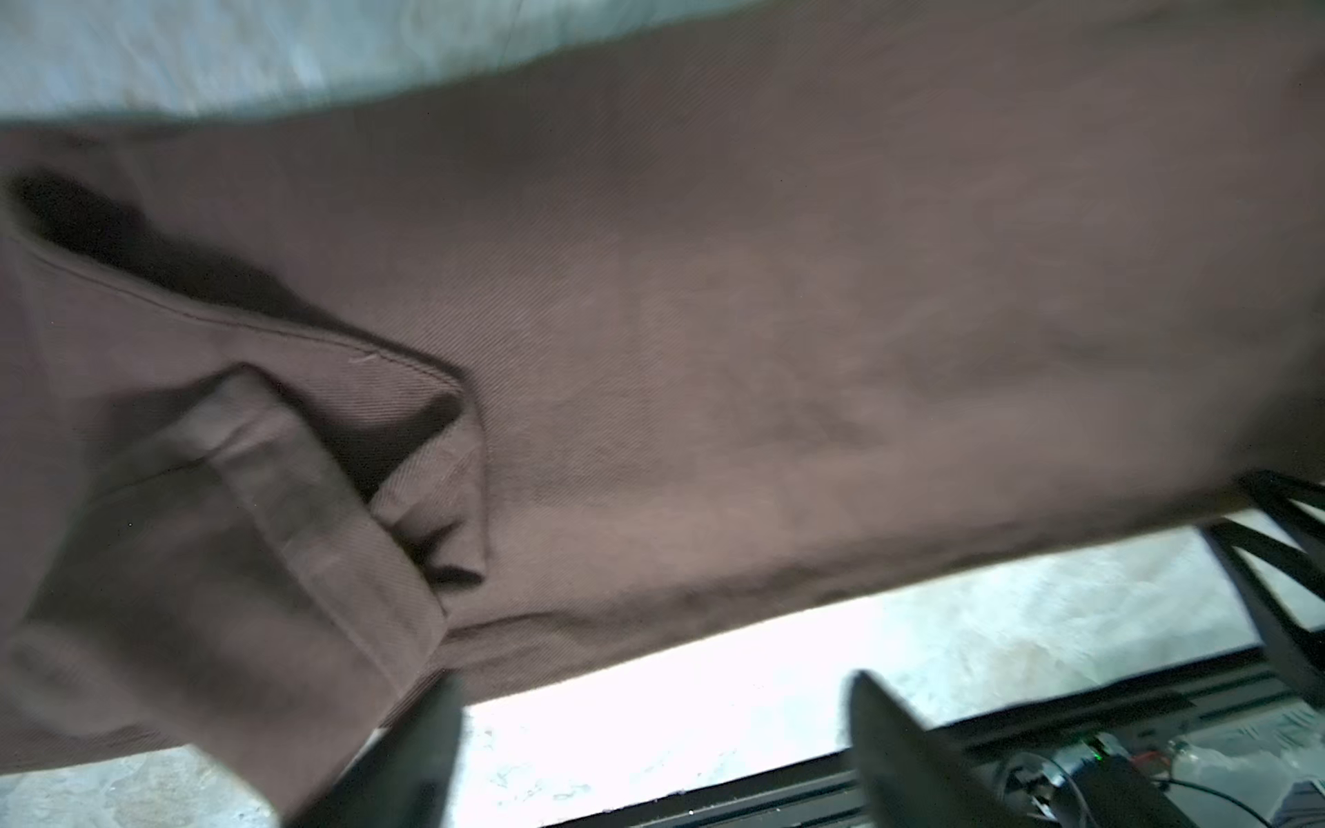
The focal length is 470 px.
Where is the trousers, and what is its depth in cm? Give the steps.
Position in the image: (716, 323)
Edges: (606, 44), (702, 636)
Span in the image = sqrt((702 - 606)**2 + (636 - 44)**2) = 600 px
Physical span ~ 23.1 cm
Distance = focal length * physical span / span in the image = 470 * 23.1 / 600 = 18.1 cm
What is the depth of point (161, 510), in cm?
13.9
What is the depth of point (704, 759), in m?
0.282
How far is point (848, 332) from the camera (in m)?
0.195
